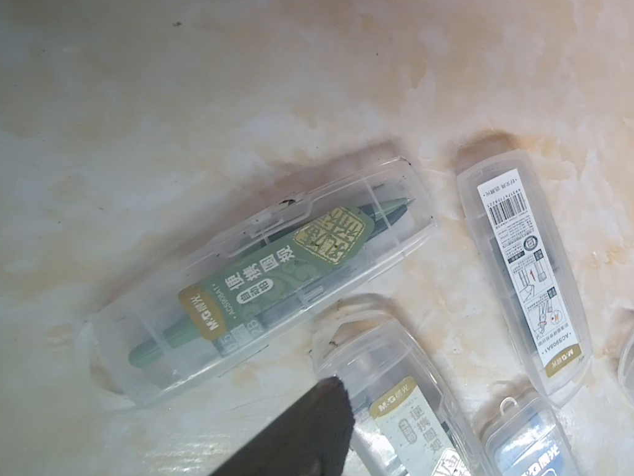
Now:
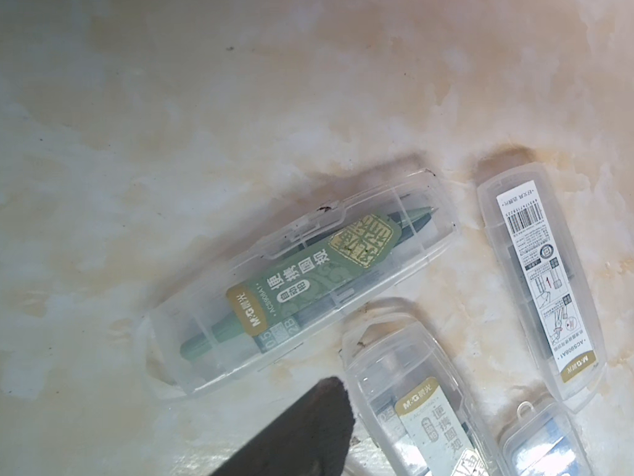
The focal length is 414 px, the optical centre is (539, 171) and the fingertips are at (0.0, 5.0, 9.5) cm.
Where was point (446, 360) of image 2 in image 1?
[425, 358]
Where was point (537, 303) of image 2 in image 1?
[520, 297]
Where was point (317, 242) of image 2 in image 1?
[280, 238]
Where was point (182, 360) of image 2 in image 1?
[131, 367]
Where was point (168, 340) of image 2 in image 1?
[114, 346]
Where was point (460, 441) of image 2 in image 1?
[440, 442]
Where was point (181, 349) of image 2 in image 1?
[129, 356]
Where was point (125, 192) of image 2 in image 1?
[59, 185]
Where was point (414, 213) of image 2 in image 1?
[388, 205]
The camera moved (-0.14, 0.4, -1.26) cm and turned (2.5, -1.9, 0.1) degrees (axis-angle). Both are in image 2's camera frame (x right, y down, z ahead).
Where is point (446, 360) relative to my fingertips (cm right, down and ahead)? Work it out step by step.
Match in image 1: (425, 358)
Lens distortion: small
Without the rotation = (425, 358) rotated by (-2.5, 1.9, -0.1) degrees = (438, 379)
Shift in y = 379 - 360 = 19 px
Pixels from centre = 379 - 171 = 208 px
Depth = (focal length × move down - pixels from centre × move ahead) / shift = (414 × 0.4 - 208 × (-1.26)) / 19 = (165.6 - (-262.08)) / 19 = 427.68 / 19 = 22.5 cm
Right of the camera ≈ -5.1 cm
Down from the camera ≈ 9.7 cm
Offset = (right, down, depth) - fingertips = (-5.1, 9.7, 22.5) - (0.0, 5.0, 9.5) = (-5.1, 4.7, 13.0) cm
Between the fingers? no
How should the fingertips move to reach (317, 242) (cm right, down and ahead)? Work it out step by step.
Match in image 1: (280, 238)
Lens distortion: small
Without the rotation = (280, 238) rotated by (-2.5, 1.9, -0.1) degrees = (297, 256)
Shift in x = 297 - 317 = -20 px
Pixels from centre = 297 - 539 = -242 px
Depth = (focal length × move right - pixels from centre × move ahead) / shift = (414 × (-0.14) - (-242) × (-1.26)) / (-20) = (-57.96 - 304.92) / (-20) = -362.88 / (-20) = 18.1 cm
Right of the camera ≈ -9.7 cm
Down from the camera ≈ 2.9 cm
Offset = (right, down, depth) - fingertips = (-9.7, 2.9, 18.1) - (0.0, 5.0, 9.5) = (-9.7, -2.1, 8.6) cm
Between the fingers? no
